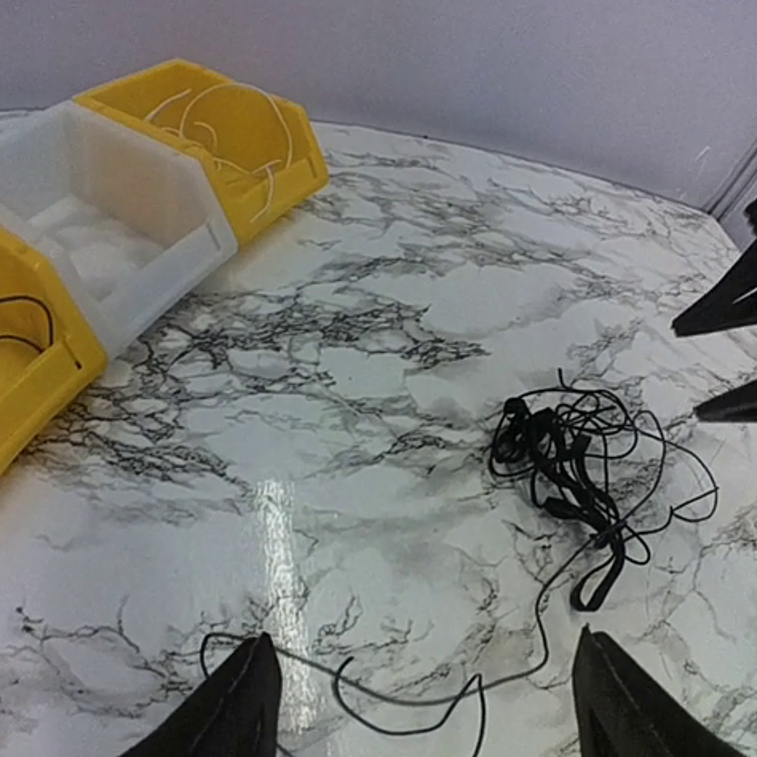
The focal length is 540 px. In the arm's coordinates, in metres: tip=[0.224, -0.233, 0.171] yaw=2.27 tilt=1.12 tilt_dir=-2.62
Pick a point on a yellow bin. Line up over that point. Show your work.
Yellow bin: pixel (249, 138)
Where the gripper would land: (309, 706)
Error right in the picture ≈ -0.105 m
Error up in the picture ≈ 0.395 m
Picture right, in the arm's axes = (cos(yaw), sin(yaw)) = (cos(2.27), sin(2.27)) = (-0.644, 0.765)
Picture up, in the arm's axes = (-sin(yaw), cos(yaw)) = (-0.765, -0.644)
Move = error right × picture right + error up × picture up = -0.105 × (-0.644, 0.765) + 0.395 × (-0.765, -0.644) = (-0.235, -0.335) m
New position = tip + move = (0.224, -0.233) + (-0.235, -0.335) = (-0.011, -0.568) m
Distance to move = √((-0.235)² + (-0.335)²) = 0.409 m
Lined up before moving (within 0.02 m)? 0.409 ≥ 0.02, so no
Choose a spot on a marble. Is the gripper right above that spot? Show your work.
Marble: pixel (272, 470)
Where the gripper would land: (309, 706)
Error right in the picture ≈ -0.030 m
Error up in the picture ≈ 0.123 m
Picture right, in the arm's axes = (cos(yaw), sin(yaw)) = (cos(2.27), sin(2.27)) = (-0.644, 0.765)
Picture up, in the arm's axes = (-sin(yaw), cos(yaw)) = (-0.765, -0.644)
Move = error right × picture right + error up × picture up = -0.030 × (-0.644, 0.765) + 0.123 × (-0.765, -0.644) = (-0.075, -0.102) m
New position = tip + move = (0.224, -0.233) + (-0.075, -0.102) = (0.149, -0.335) m
Distance to move = √((-0.075)² + (-0.102)²) = 0.127 m
Lined up (within 0.02 m)? 0.127 ≥ 0.02, so no
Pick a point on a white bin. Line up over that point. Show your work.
White bin: pixel (122, 213)
Where the gripper would land: (309, 706)
Error right in the picture ≈ -0.180 m
Error up in the picture ≈ 0.297 m
Picture right, in the arm's axes = (cos(yaw), sin(yaw)) = (cos(2.27), sin(2.27)) = (-0.644, 0.765)
Picture up, in the arm's axes = (-sin(yaw), cos(yaw)) = (-0.765, -0.644)
Move = error right × picture right + error up × picture up = -0.180 × (-0.644, 0.765) + 0.297 × (-0.765, -0.644) = (-0.111, -0.329) m
New position = tip + move = (0.224, -0.233) + (-0.111, -0.329) = (0.113, -0.562) m
Distance to move = √((-0.111)² + (-0.329)²) = 0.347 m
Lined up before moving (within 0.02 m)? 0.347 ≥ 0.02, so no
